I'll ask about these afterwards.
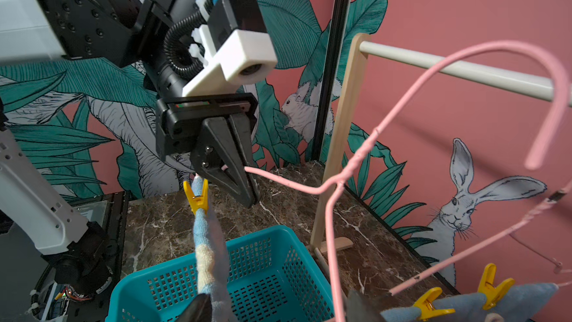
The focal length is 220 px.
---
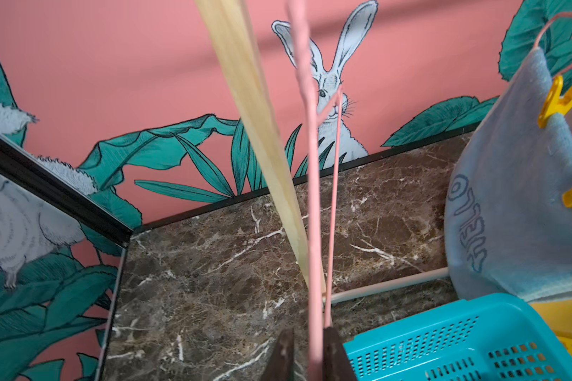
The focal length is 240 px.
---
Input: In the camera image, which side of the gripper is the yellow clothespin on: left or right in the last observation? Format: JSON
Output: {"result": "right"}
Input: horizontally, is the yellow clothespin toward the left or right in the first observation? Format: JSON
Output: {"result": "right"}
